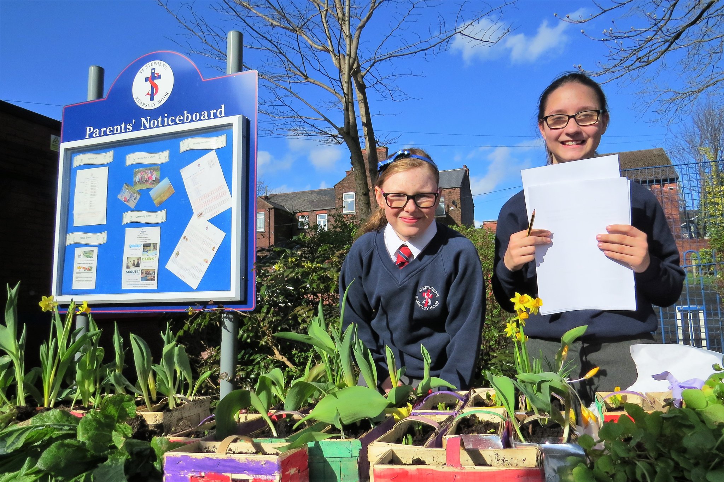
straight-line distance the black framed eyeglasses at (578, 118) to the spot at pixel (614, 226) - 30 centimeters
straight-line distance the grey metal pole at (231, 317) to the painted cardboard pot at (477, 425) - 118 centimeters
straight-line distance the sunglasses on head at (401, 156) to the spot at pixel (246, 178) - 60 centimeters
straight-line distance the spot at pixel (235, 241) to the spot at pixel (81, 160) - 90 centimeters
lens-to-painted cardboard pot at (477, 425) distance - 104 centimeters
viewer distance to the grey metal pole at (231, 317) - 201 centimeters
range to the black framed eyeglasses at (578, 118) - 130 centimeters
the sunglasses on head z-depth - 162 centimeters
